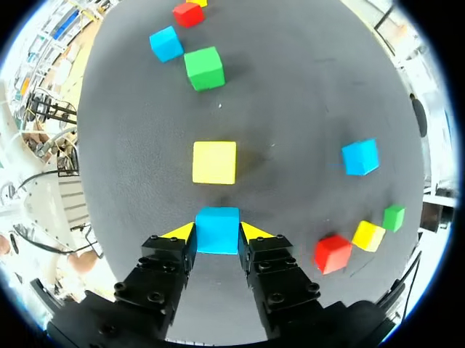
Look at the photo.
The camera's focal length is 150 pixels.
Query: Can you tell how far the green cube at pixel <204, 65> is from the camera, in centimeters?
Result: The green cube at pixel <204, 65> sits about 10.9 cm away.
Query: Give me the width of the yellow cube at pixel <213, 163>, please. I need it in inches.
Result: I'd say 1.2 in.
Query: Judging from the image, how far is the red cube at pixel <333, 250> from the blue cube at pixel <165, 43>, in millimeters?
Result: Just about 271 mm.
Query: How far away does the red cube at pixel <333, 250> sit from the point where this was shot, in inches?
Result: 4.0 in, roughly.
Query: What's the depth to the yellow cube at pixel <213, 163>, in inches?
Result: I'd estimate 4.3 in.
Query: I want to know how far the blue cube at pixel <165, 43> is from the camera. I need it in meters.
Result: About 0.115 m from the camera.
